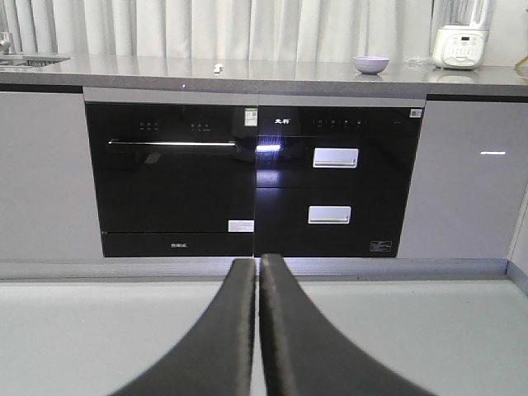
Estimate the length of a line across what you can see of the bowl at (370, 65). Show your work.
Real span ≈ 11.5 cm
Endpoints: (355, 65), (387, 65)
Span in the image = 387 − 355 = 32 px
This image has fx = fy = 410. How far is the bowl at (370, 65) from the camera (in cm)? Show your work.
Distance from the camera = focal length × real span / span in the image = 410 × 11.5 / 32 = 147.3 cm
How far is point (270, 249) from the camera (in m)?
1.65
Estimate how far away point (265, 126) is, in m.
1.45
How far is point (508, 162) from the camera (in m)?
1.56
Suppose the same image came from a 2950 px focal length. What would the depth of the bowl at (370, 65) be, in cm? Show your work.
Distance from the camera = focal length × real span / span in the image = 2950 × 11.5 / 32 = 1060.2 cm
